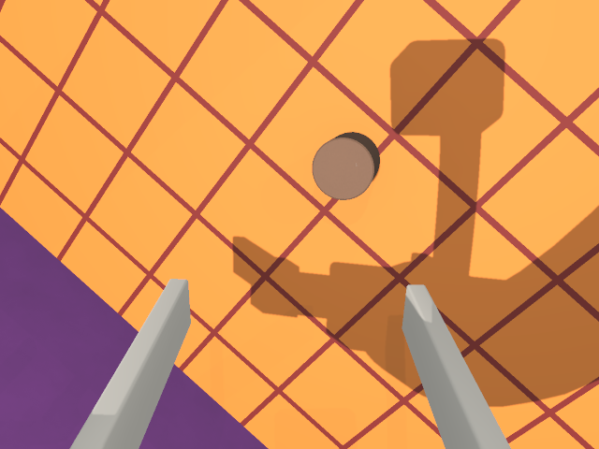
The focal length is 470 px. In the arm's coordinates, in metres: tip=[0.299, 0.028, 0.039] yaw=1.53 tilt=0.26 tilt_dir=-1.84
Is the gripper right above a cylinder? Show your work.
Cylinder: at (345, 166)
Spot straight below the gripper: (324, 256)
Gap right in the image ≈ 0.012 m
Gap up in the image ≈ 0.049 m
Image right, in the arm's axes = (cos(yaw), sin(yaw)) = (cos(1.53), sin(1.53)) = (0.041, 0.999)
Image up, in the arm's axes = (-sin(yaw), cos(yaw)) = (-0.999, 0.041)
Move = gap right * image right + gap up * image up = 0.012 * (0.041, 0.999) + 0.049 * (-0.999, 0.041) = (-0.048, 0.014) m
New position = tip + move = (0.299, 0.028) + (-0.048, 0.014) = (0.251, 0.042) m
Distance to move = sqrt((-0.048)^2 + 0.014^2) = 0.050 m
Lined up (within 0.02 m)? 0.050 >= 0.02, so no
